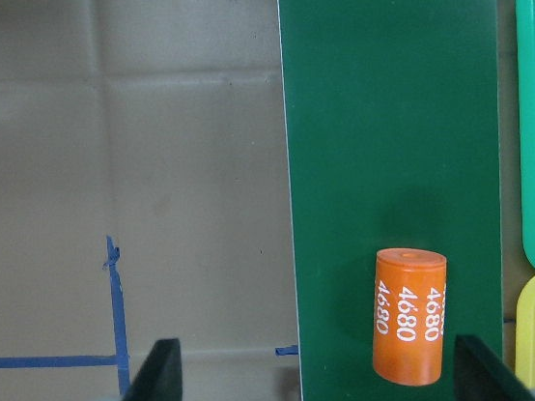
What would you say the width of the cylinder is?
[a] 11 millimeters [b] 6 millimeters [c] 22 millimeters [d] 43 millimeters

[d] 43 millimeters

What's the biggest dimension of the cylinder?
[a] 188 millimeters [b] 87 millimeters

[b] 87 millimeters

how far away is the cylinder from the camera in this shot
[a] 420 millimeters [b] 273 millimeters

[b] 273 millimeters

